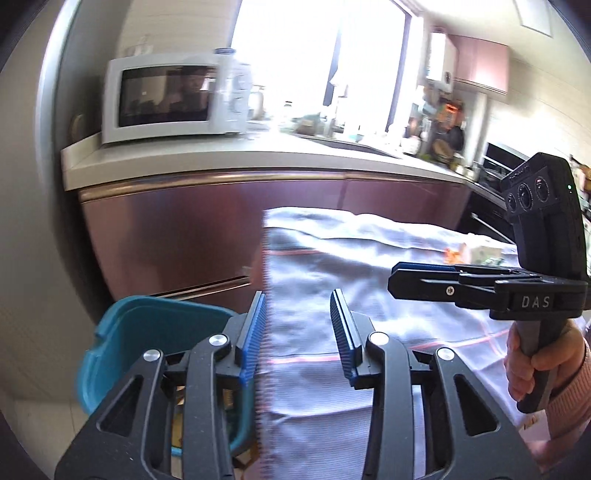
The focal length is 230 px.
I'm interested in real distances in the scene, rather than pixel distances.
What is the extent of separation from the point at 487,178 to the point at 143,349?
7.404 feet

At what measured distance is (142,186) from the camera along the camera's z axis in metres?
0.36

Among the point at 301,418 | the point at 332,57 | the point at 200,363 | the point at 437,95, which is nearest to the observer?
the point at 200,363

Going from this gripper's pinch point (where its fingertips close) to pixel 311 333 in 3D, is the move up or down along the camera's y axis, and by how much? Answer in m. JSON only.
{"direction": "down", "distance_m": 0.049}

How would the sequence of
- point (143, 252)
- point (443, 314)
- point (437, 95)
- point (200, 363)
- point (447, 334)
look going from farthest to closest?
point (437, 95)
point (143, 252)
point (443, 314)
point (447, 334)
point (200, 363)

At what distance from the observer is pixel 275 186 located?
0.55m

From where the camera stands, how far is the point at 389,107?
1594 millimetres

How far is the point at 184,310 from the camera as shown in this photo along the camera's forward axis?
0.23m

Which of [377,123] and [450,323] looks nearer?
[450,323]

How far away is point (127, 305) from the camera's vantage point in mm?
216

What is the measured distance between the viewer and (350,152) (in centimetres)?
74.0

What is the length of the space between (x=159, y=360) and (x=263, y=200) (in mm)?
507

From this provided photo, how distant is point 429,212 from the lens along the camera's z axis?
1.25 meters

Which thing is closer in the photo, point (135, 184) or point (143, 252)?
point (135, 184)

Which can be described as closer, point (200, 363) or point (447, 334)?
point (200, 363)

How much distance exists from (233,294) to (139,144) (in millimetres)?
491

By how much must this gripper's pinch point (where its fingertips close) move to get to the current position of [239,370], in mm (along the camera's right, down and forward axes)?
(-19, 10, -65)

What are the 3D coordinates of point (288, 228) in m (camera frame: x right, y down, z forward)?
(-0.013, -0.014, 0.321)

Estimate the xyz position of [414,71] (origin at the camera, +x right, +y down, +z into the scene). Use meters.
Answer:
(0.975, -1.390, 1.321)

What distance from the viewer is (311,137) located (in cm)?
106.1

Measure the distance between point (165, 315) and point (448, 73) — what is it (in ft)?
8.13

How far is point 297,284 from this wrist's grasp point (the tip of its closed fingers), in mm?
112

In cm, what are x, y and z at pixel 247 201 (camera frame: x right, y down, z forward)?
(-11.9, -8.9, 52.3)

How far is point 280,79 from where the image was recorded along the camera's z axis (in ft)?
3.35

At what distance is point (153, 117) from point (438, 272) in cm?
66.8

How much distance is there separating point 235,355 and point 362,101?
1.78m

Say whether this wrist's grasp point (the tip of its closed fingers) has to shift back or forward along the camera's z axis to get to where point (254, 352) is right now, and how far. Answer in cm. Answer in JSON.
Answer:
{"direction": "back", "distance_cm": 4.7}
